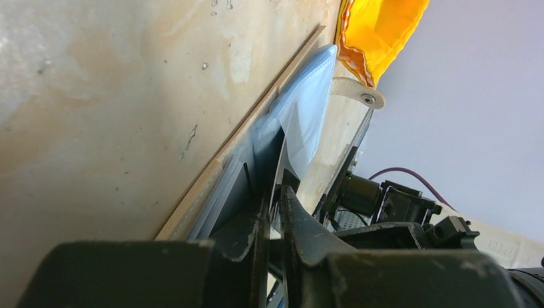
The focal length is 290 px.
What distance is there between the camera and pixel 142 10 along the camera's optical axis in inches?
2.20

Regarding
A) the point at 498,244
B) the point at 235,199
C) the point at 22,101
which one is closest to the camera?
the point at 22,101

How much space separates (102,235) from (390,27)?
0.858 ft

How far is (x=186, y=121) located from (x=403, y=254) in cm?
6.4

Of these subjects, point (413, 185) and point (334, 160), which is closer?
point (334, 160)

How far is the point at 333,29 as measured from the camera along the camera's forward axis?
17.9cm

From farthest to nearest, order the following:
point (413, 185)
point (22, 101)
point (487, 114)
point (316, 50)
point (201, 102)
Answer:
point (413, 185) → point (487, 114) → point (316, 50) → point (201, 102) → point (22, 101)

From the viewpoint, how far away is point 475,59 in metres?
0.58

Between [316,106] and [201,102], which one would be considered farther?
[316,106]

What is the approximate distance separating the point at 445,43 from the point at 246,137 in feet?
2.13

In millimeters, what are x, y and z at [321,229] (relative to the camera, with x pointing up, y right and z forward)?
(-23, 15, 89)

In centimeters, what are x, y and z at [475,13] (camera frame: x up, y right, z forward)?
(27.1, 39.2, 54.6)

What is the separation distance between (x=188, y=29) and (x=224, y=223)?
63 mm

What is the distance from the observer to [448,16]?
1.863 ft

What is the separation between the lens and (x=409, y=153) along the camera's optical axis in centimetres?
75.1

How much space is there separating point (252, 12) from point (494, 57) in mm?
673

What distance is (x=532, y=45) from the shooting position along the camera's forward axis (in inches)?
20.91

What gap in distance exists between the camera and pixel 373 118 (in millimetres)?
749

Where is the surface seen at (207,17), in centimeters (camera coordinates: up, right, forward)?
(3.5, -1.6, 7.3)

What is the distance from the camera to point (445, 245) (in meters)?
0.15

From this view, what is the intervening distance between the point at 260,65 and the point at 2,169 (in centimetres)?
8.2

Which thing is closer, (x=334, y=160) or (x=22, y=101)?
(x=22, y=101)

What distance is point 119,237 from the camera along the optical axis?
70mm
